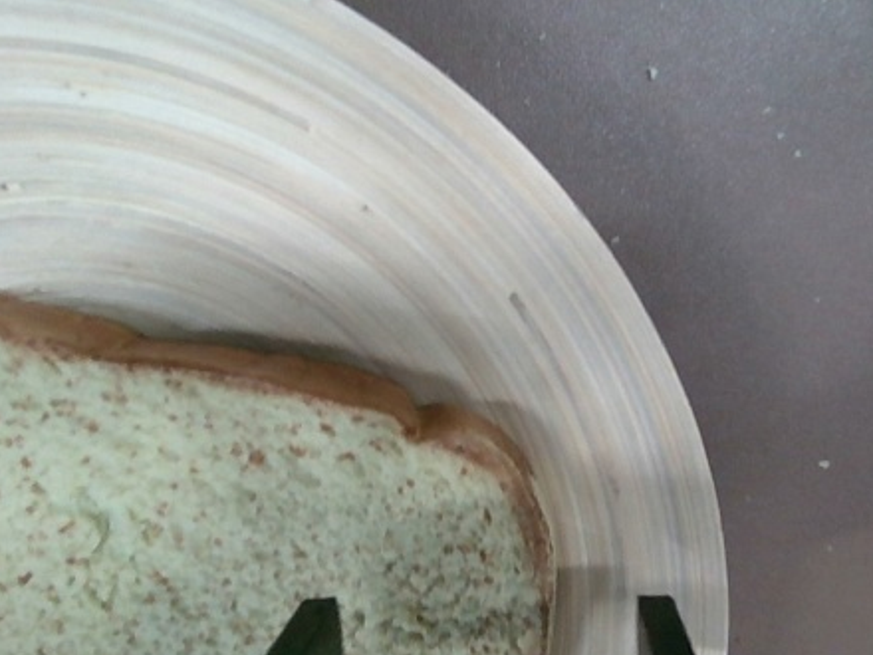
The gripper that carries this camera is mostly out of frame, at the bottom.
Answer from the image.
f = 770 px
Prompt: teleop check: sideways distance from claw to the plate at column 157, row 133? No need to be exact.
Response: left by 7 cm

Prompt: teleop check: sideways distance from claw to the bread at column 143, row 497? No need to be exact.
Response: left by 7 cm

